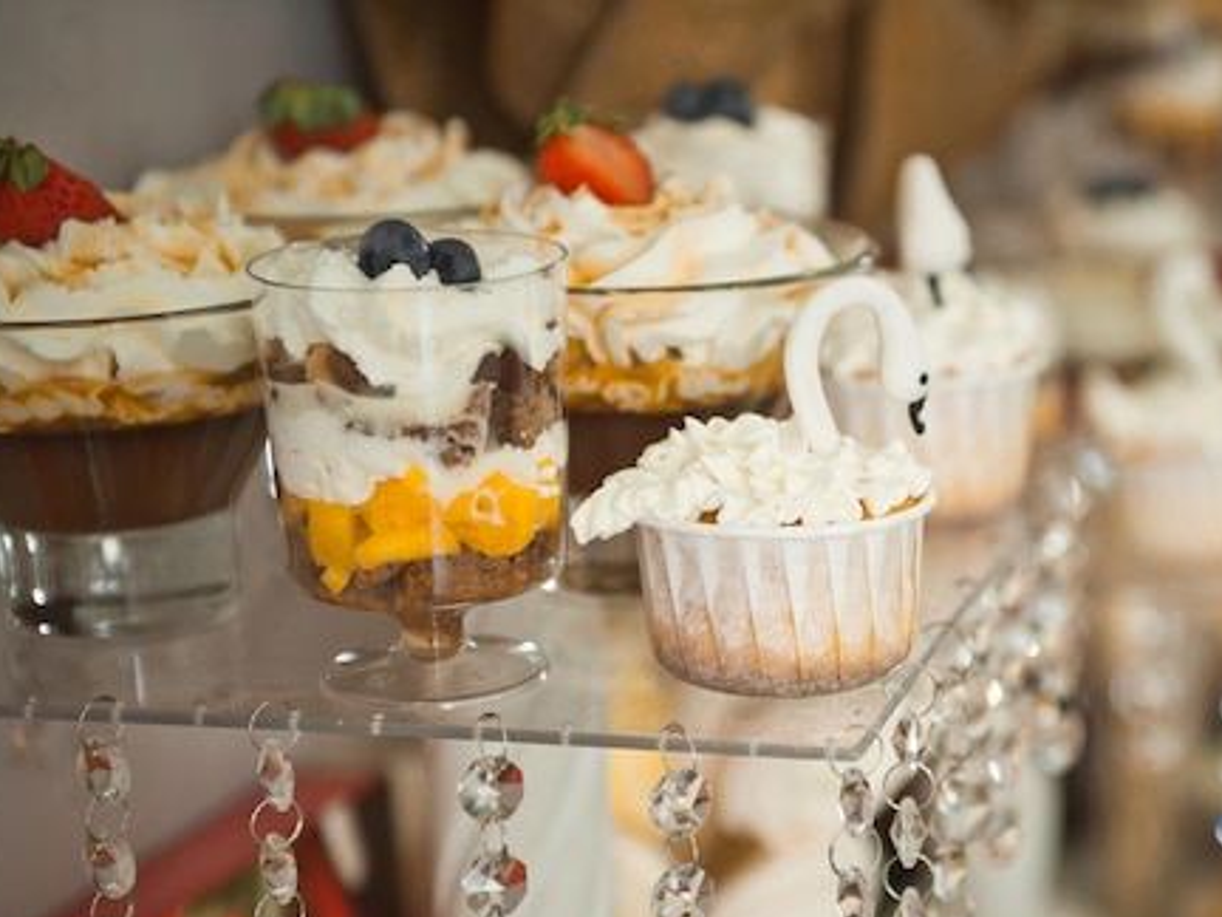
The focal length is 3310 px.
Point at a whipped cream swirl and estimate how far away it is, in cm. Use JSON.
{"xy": [753, 479], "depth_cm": 71.9}
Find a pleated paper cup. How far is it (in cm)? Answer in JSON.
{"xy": [782, 601], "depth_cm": 71.6}
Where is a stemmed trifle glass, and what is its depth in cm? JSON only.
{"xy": [420, 442], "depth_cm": 69.8}
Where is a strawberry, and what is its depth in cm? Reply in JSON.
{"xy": [315, 117], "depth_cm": 86.2}
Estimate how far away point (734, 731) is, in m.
0.701
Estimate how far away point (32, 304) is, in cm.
72.2
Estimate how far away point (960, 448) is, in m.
0.879
